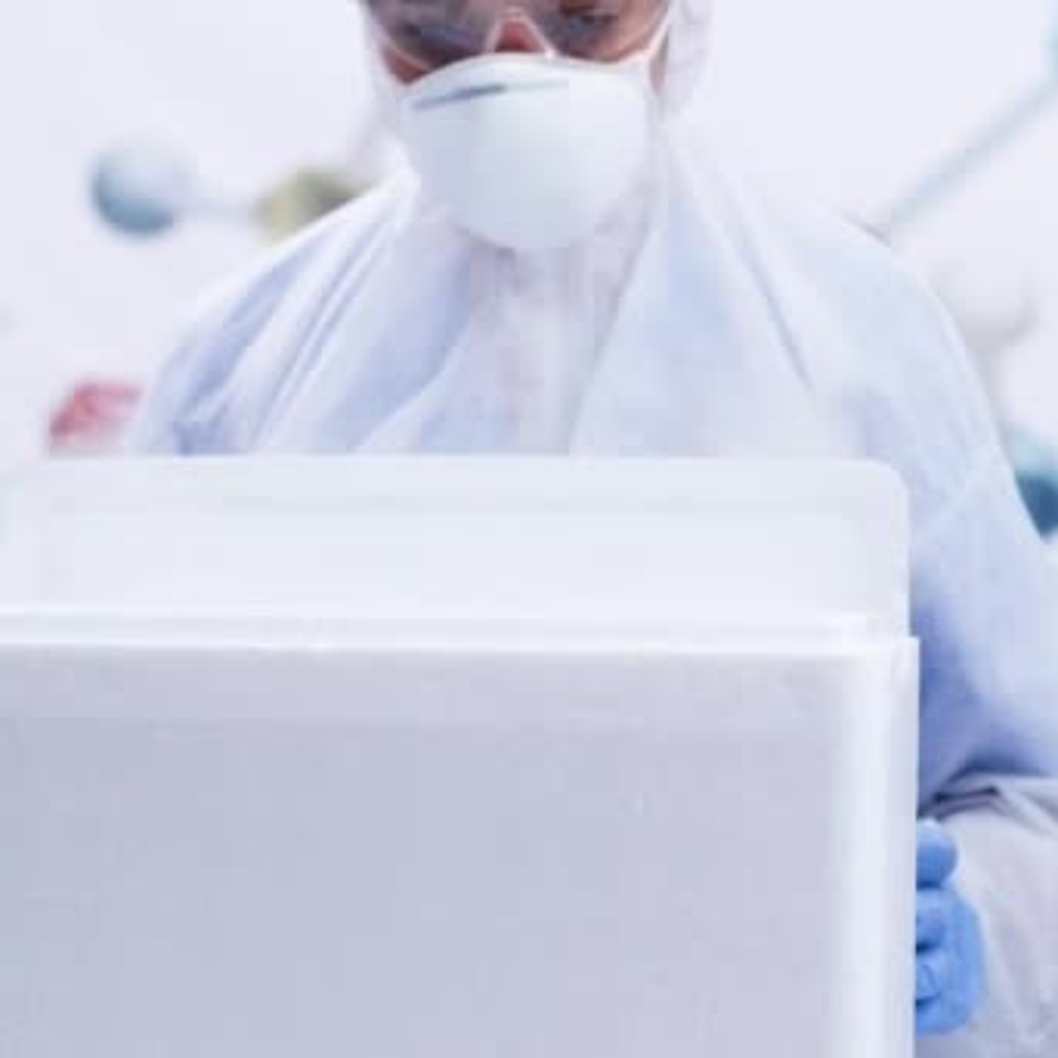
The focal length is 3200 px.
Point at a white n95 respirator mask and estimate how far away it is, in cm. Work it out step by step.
Pixel: (530, 143)
Edge pixels: (409, 159), (654, 128)
Apparent size = sqrt((654 - 409)^2 + (159 - 128)^2) = 247 px
Real size ≈ 13.5 cm
Distance = focal length * real size / apparent size = 3200 * 13.5 / 247 = 174.9 cm
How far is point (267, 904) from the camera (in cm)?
91.6
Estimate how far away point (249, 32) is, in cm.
200.6
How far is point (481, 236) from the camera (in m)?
1.80
